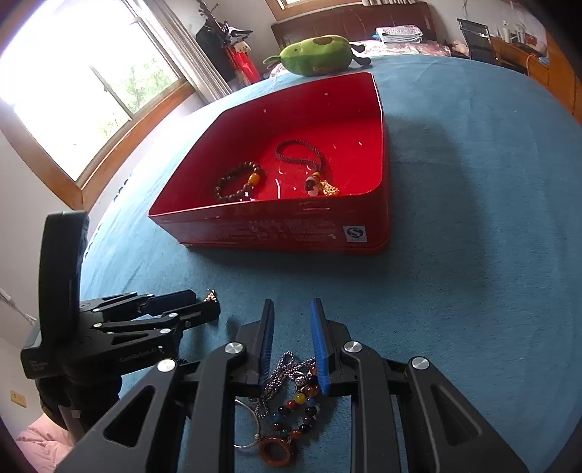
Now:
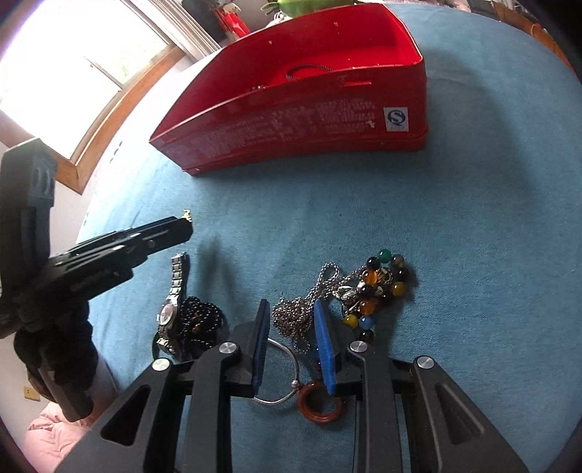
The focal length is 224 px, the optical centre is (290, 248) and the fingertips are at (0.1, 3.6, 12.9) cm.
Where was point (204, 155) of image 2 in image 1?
[196, 237]
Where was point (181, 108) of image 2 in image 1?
[176, 186]
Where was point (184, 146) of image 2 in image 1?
[179, 227]
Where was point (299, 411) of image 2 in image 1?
[260, 456]
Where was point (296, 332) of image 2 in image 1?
[259, 401]
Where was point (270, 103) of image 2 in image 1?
[247, 214]
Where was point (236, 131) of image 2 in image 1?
[221, 227]
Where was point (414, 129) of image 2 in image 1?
[372, 240]
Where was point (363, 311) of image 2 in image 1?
[308, 394]
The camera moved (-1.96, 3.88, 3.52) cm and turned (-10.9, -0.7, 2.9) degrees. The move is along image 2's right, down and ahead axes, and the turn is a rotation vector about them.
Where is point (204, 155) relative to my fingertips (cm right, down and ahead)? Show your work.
In image 1: (196, 237)
Lens distortion: too large to triangulate
Depth: about 18.9 cm
Right of the camera: about -8.2 cm
Down from the camera: about -8.8 cm
From the fingertips = (right, down, depth) - fingertips = (-8.2, -8.8, 18.9) - (0.1, 3.6, 12.9) = (-8.3, -12.4, 6.0) cm
Between the fingers? no
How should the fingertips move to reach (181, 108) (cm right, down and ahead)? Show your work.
In image 1: (176, 186)
Lens distortion: too large to triangulate
Depth: about 20.6 cm
Right of the camera: about -13.1 cm
Down from the camera: about -16.7 cm
From the fingertips = (right, down, depth) - fingertips = (-13.1, -16.7, 20.6) - (0.1, 3.6, 12.9) = (-13.2, -20.3, 7.7) cm
Between the fingers? no
